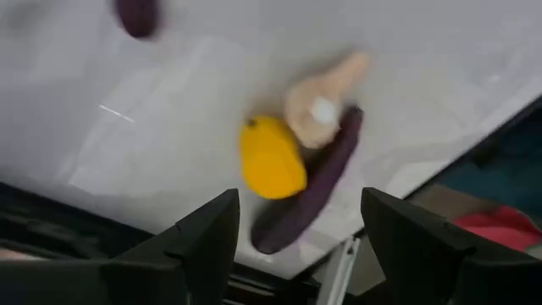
which one closer to gripper, the long purple eggplant or the cream bulb?
Options: the cream bulb | the long purple eggplant
the cream bulb
